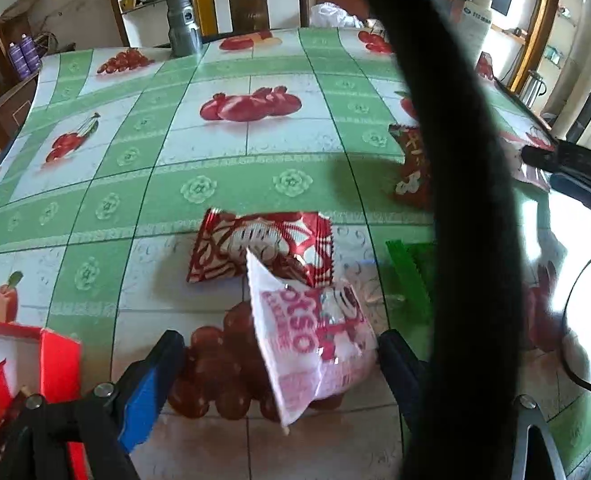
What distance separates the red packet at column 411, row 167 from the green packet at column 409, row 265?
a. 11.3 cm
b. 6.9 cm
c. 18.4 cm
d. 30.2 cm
b.

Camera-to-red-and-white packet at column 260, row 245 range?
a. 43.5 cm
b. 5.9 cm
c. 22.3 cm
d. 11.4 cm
d.

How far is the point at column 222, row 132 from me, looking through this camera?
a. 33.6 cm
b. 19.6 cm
b.

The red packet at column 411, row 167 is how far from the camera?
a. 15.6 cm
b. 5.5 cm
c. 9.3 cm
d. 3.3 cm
a.

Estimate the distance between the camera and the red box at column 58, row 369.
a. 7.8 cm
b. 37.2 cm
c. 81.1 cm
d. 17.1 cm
a.

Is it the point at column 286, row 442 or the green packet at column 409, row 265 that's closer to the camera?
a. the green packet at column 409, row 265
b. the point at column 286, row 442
b.

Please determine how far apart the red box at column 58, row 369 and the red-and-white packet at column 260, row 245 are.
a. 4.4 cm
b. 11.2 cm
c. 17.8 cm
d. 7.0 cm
b.

